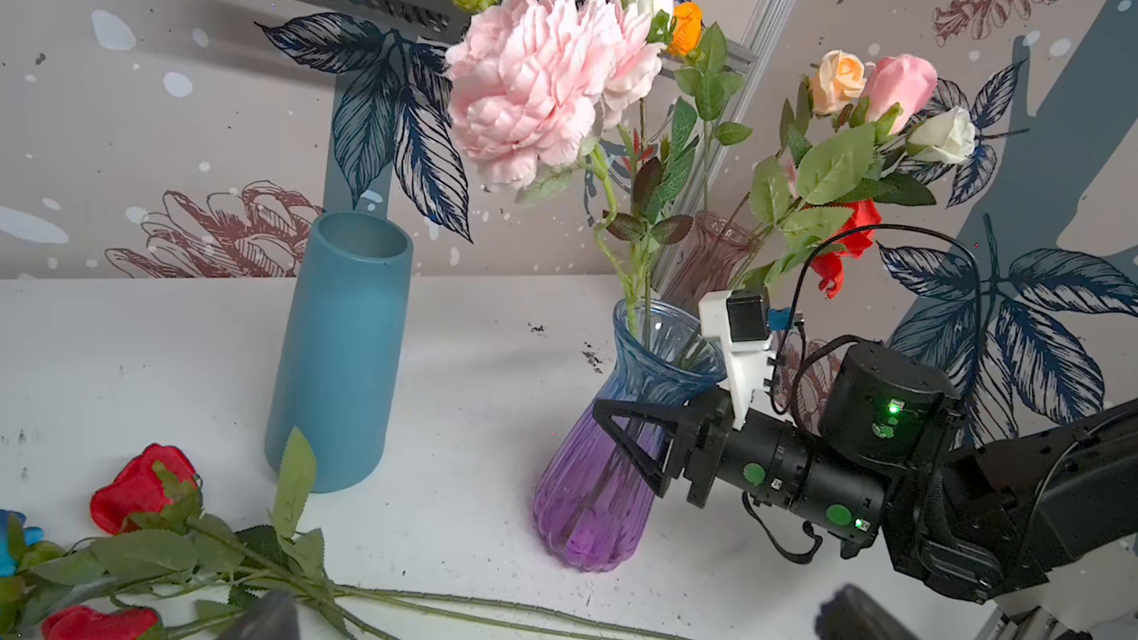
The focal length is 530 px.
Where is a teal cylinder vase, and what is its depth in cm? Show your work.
Position in the image: (338, 364)
Edges: (315, 490), (367, 214)
Span in pixels = sqrt((367 - 315)**2 + (490 - 214)**2) = 281 px
Actual span ~ 22.1 cm
Distance from the camera = focal length * actual span / span in pixels = 530 * 22.1 / 281 = 41.7 cm
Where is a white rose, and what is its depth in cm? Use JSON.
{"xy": [943, 140], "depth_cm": 53.3}
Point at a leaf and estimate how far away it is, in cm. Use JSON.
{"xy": [1059, 278], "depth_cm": 61.8}
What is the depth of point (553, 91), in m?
0.200
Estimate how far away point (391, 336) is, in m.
0.412
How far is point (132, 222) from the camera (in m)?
0.583
